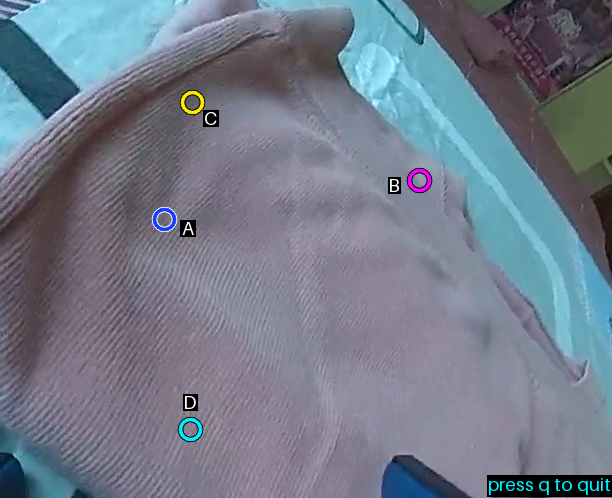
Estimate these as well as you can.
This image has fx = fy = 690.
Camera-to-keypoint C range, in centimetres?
It's about 22.5 centimeters away.
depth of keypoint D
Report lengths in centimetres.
That's 16.4 centimeters.
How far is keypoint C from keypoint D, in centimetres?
Just about 11.2 centimeters.
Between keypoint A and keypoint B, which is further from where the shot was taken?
I think keypoint B.
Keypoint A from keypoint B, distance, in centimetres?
Just about 20.4 centimeters.
